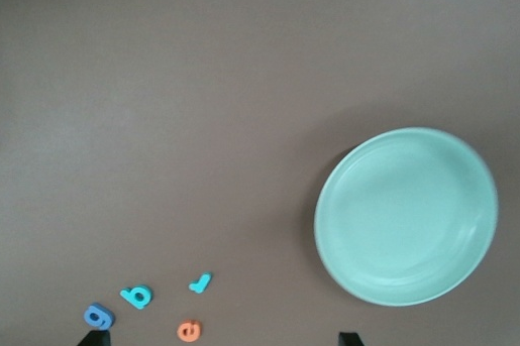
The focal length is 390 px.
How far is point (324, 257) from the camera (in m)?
0.42
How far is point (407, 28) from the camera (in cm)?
39.9
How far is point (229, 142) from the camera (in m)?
0.42
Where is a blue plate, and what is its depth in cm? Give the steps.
Position in the image: (407, 213)
Opposite edges: (339, 283), (473, 150)
Span in the image = √((473 - 339)² + (283 - 150)²) = 189 px
True span ≈ 19.9 cm
Depth = focal length · true span / span in the image = 390 · 19.9 / 189 = 41.1 cm
